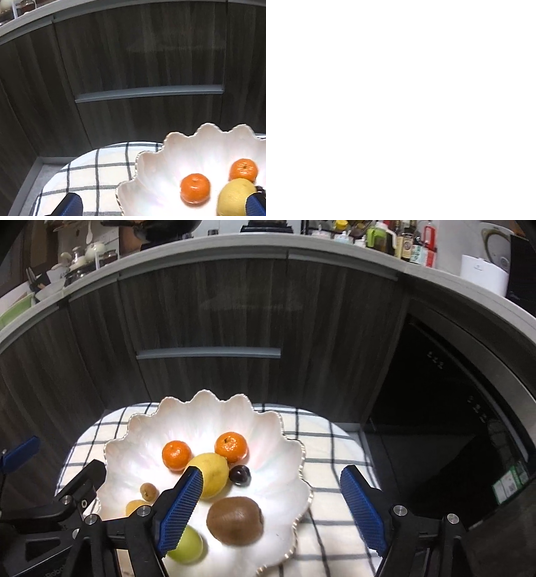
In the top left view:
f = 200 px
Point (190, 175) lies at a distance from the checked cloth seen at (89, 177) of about 7.5 inches.
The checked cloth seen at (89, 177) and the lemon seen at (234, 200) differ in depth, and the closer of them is the lemon.
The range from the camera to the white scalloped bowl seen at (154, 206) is 10.1 inches.
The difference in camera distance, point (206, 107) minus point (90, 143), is -7.7 inches.
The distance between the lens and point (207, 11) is 21.8 inches.
